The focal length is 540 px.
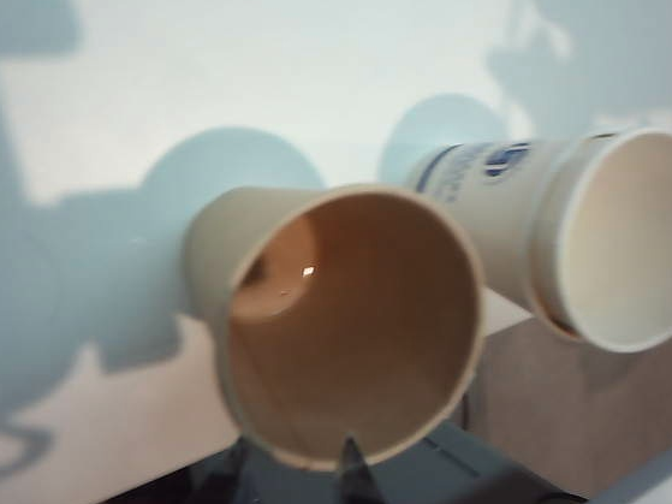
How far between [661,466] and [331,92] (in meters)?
0.415

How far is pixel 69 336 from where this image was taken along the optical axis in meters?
0.196

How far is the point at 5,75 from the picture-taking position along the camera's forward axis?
171 mm

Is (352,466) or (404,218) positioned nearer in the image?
(352,466)

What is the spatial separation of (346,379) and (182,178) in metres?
0.093

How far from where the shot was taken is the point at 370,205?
0.165 m

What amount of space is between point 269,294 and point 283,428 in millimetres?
80

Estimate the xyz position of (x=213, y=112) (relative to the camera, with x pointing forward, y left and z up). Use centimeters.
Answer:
(20.0, 4.5, 5.1)

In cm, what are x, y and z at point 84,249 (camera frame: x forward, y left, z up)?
(19.2, 8.7, 0.1)

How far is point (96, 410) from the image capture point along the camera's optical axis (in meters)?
0.206

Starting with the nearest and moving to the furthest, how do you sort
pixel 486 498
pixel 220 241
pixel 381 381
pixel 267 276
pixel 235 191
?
pixel 220 241 < pixel 381 381 < pixel 235 191 < pixel 267 276 < pixel 486 498

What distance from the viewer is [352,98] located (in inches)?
8.80

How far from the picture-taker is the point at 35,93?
0.175 metres

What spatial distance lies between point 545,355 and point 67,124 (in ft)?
4.703

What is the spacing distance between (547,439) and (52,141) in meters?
1.593

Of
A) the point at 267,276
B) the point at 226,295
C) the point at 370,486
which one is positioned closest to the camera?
the point at 370,486

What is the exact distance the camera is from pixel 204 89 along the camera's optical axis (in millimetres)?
197

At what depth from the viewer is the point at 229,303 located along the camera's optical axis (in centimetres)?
11.9

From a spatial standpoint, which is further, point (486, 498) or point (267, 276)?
point (486, 498)

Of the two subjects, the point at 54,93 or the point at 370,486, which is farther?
the point at 54,93

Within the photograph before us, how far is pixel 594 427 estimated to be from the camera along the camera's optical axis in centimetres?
160.1

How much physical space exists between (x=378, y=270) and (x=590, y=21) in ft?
0.607

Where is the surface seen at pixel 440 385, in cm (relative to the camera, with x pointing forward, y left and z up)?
(16.3, -3.1, -4.0)
